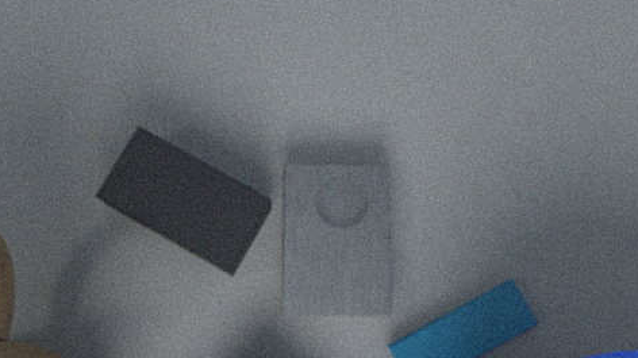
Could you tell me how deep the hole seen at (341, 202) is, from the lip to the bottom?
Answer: ~0.4 centimeters
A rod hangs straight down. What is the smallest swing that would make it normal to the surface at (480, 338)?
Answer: ~0°
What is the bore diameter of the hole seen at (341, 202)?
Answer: ~2.2 centimeters
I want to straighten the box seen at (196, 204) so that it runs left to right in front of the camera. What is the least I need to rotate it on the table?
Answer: ~29°
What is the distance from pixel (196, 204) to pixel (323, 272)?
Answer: ~5.8 centimeters
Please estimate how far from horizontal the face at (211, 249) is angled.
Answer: ~1°
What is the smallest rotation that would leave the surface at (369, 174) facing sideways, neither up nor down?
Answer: ~90°
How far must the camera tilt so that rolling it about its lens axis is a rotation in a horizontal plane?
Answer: ~11°
